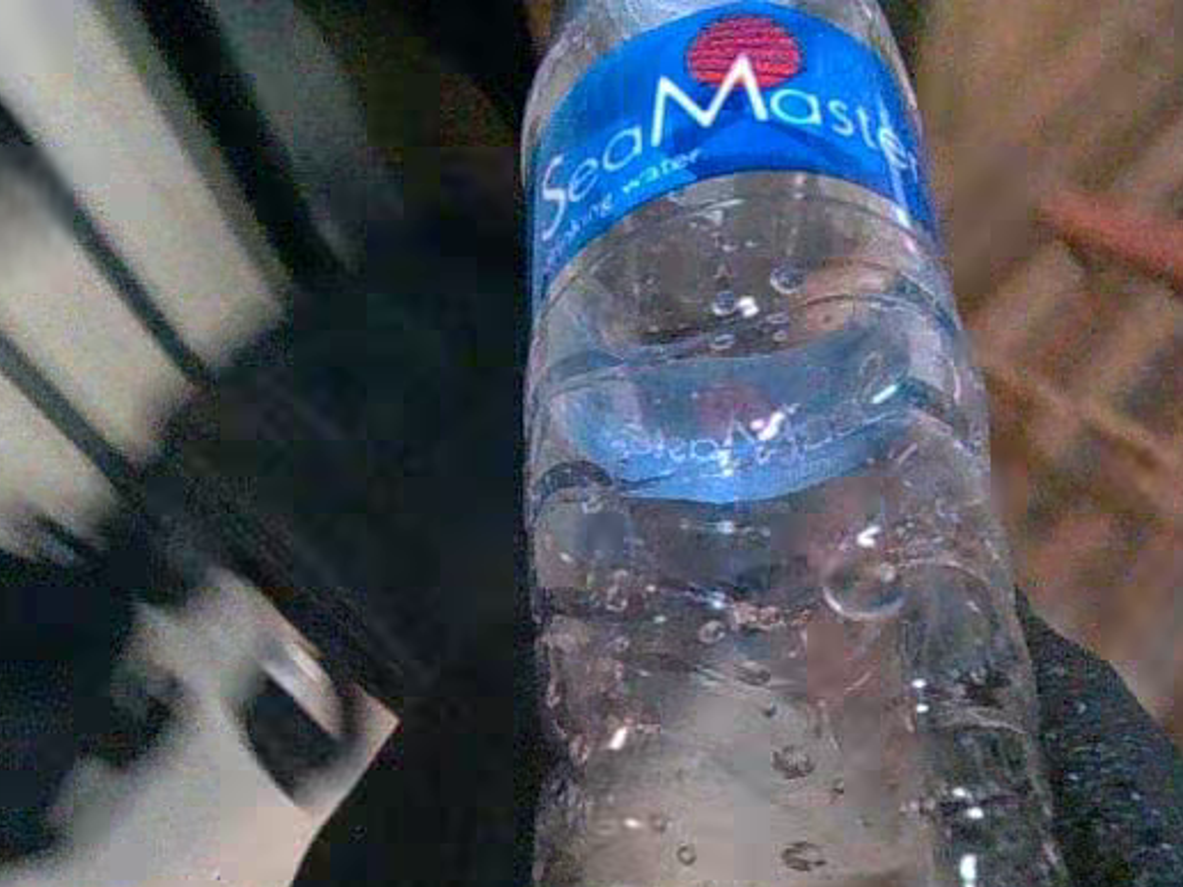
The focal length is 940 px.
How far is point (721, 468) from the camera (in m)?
0.084
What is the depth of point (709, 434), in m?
0.085
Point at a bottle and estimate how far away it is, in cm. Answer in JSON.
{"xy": [760, 601], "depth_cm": 7.7}
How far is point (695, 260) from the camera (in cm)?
9.2
